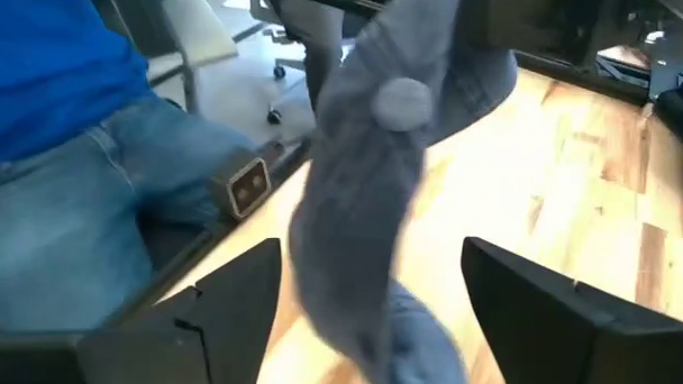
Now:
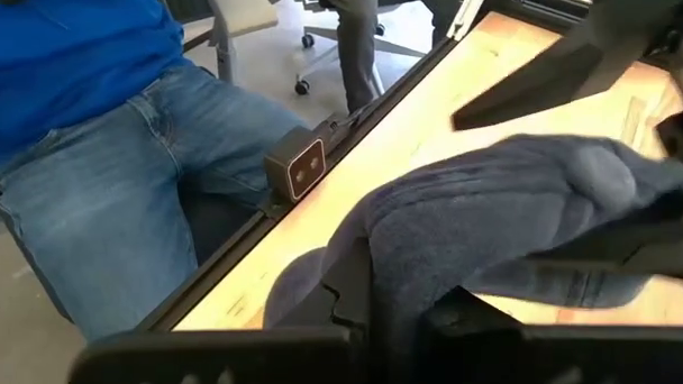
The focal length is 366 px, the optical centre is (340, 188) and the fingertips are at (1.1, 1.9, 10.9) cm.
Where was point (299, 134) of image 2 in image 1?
[240, 153]
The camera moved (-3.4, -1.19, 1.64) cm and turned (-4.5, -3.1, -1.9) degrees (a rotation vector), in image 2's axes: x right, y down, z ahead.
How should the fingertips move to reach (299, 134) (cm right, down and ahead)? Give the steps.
Same point in image 1: (240, 153)
Lens distortion: small
Without the rotation = (240, 153) rotated by (4.5, 3.1, 1.9) degrees = (262, 121)
Disparity in x = 262 - 299 = -37 px
Pixels from centre = 262 - 340 = -78 px
Depth = (focal length * move right - pixels from centre * move ahead) / disparity = (366 * (-3.4) - (-78) * 1.64) / (-37) = (-1244.4 - (-127.92)) / (-37) = -1116.48 / (-37) = 30.2 cm
Right of the camera = (x - centre x) * depth / focal length = (299 - 340) * 30.2 / 366 = -3.4 cm
Down from the camera = (y - centre y) * depth / focal length = (134 - 188) * 30.2 / 366 = -4.5 cm
From the fingertips = (right, down, depth) - fingertips = (-3.4, -4.5, 30.2) - (1.1, 1.9, 10.9) = (-4.5, -6.4, 19.3) cm
Would the fingertips close on that exact spot? no
